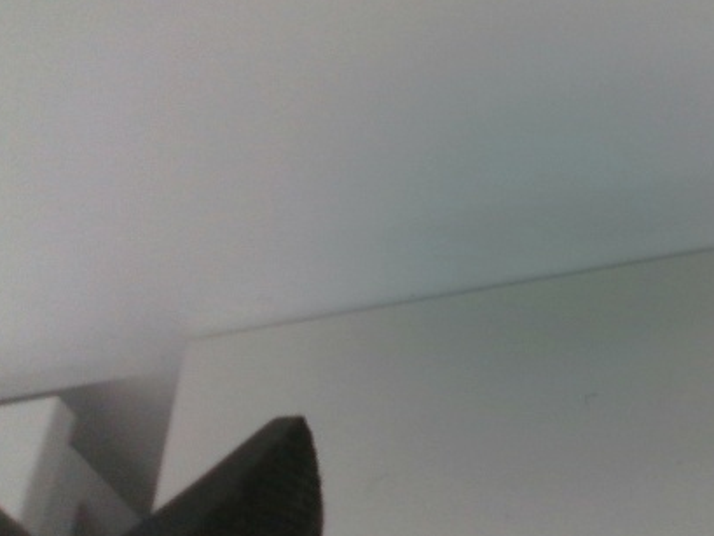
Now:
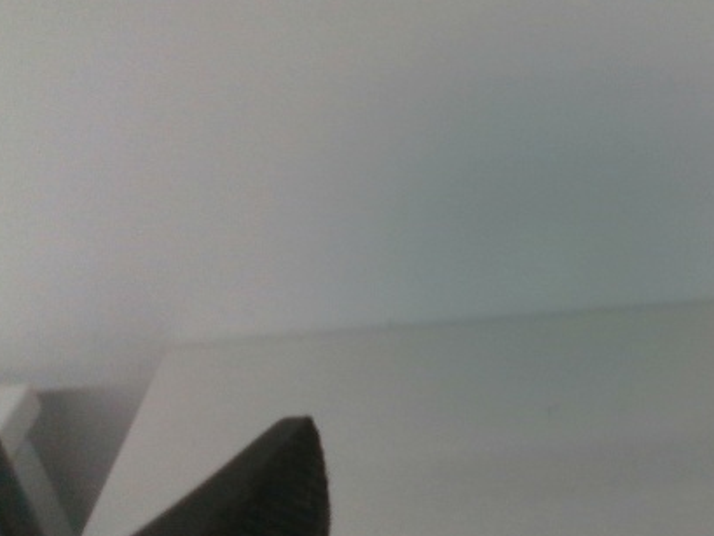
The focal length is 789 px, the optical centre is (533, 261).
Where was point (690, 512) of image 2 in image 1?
out of view
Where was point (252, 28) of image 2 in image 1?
[215, 21]
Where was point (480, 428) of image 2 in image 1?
[518, 428]
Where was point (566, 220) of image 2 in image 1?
[589, 185]
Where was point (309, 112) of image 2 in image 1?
[295, 105]
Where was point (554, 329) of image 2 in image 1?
[583, 294]
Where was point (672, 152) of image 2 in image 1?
[704, 104]
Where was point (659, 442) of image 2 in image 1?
[703, 433]
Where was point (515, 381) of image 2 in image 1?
[548, 365]
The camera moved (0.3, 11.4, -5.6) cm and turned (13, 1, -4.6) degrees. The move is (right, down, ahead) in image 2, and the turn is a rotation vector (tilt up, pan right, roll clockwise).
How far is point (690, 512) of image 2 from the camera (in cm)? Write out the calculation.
Same point in image 1: out of view, so can't triangulate
Estimated depth ≈ 49.0 cm
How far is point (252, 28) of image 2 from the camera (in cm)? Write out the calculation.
Same point in image 1: (215, 21)
Lens distortion: small
With the camera's turn undone = (215, 21) rotated by (-13, -1, 4.6) degrees = (226, 182)
Disparity in y = 182 − 28 = 154 px
Pixels from centre = 182 − 261 = -79 px
Depth = (focal length × move down − pixels from centre × move ahead) / disparity = (789 × 11.4 − (-79) × (-5.6)) / 154 = (8994.6 − 442.4) / 154 = 8552.2 / 154 = 55.5 cm
